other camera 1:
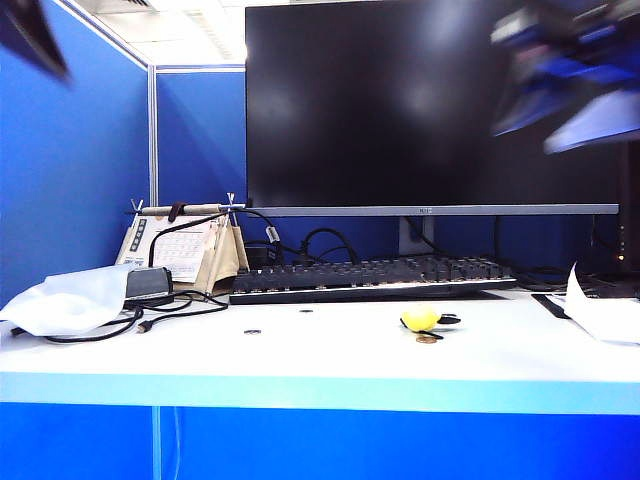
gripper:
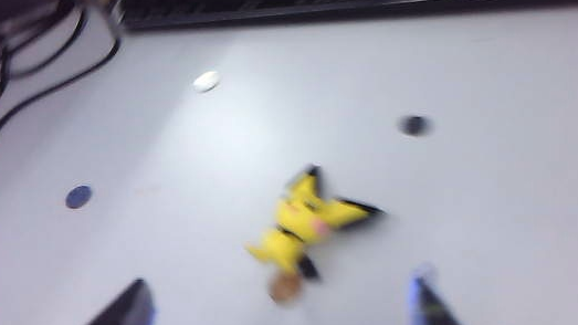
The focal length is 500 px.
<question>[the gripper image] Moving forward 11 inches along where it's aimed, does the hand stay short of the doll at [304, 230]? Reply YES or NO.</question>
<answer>NO</answer>
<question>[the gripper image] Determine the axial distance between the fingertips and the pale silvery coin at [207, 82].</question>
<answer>11.8 inches</answer>
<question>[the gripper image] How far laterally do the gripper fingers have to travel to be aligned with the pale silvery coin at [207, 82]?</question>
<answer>3.9 inches to the left</answer>
